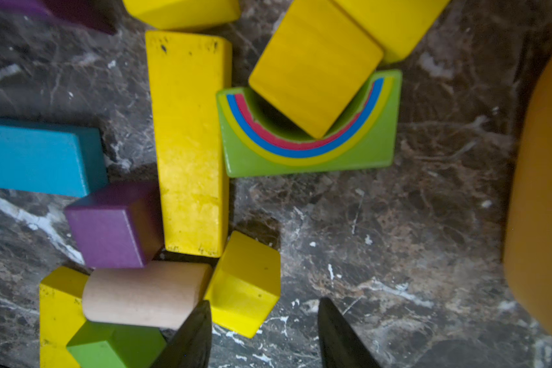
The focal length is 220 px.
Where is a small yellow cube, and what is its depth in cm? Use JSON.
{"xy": [188, 11], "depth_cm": 6.9}
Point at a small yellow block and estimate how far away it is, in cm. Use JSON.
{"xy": [242, 294], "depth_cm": 9.8}
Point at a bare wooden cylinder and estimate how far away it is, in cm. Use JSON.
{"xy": [153, 296], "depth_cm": 10.9}
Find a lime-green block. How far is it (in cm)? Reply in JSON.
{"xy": [116, 352], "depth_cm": 12.2}
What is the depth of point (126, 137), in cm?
10.8
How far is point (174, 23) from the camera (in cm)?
7.6
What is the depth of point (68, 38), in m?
0.094
